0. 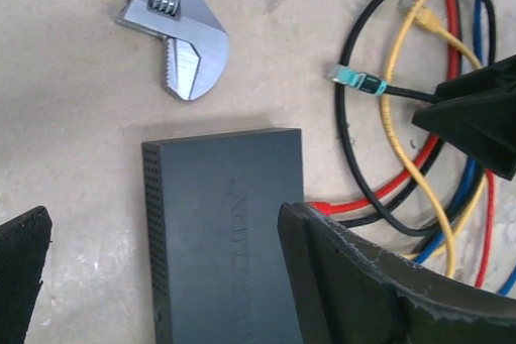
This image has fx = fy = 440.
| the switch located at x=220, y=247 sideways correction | Right: 2 centimeters. |
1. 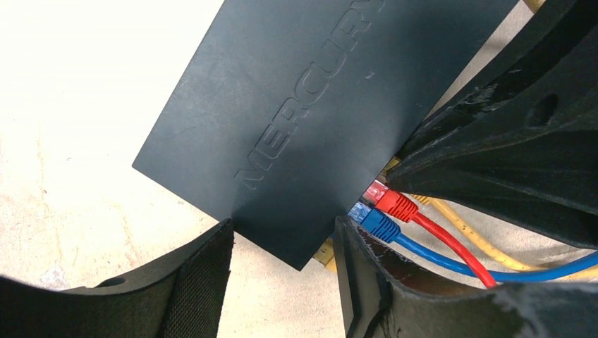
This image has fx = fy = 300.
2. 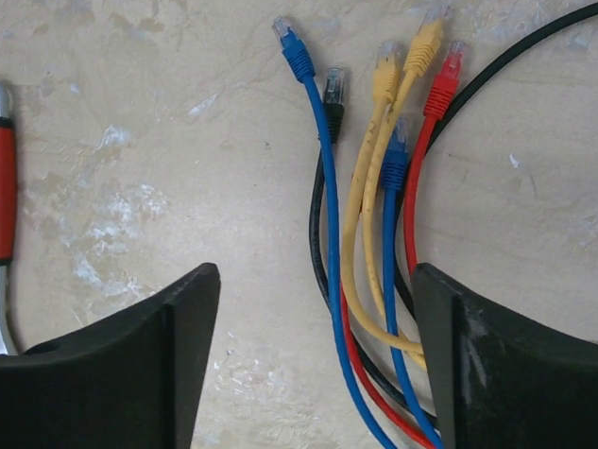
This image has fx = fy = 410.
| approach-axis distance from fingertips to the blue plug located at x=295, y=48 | 15 centimeters. |
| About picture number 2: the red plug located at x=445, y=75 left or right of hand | Right. |
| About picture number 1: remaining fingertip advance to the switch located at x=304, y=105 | 3 centimeters. |
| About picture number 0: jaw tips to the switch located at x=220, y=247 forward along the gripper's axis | 4 centimeters. |
